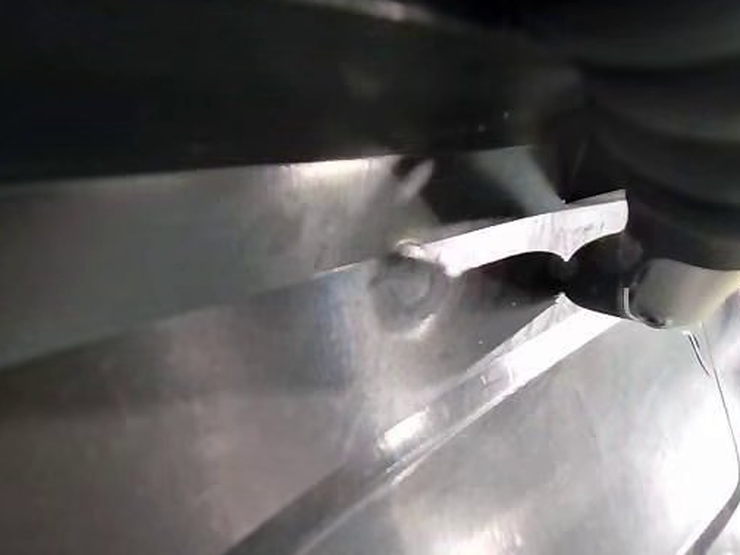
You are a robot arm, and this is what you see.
Measured from the camera, the surface at (411, 497) is 0.092 m away.
Of the two, the surface at (557, 372) and the surface at (171, 530), the farther is the surface at (557, 372).
From the lens, the housing at (379, 508) is about 0.089 m away.
The picture puts the surface at (241, 182) at a depth of 0.075 m.
The camera sees the surface at (576, 248) at a depth of 0.107 m.
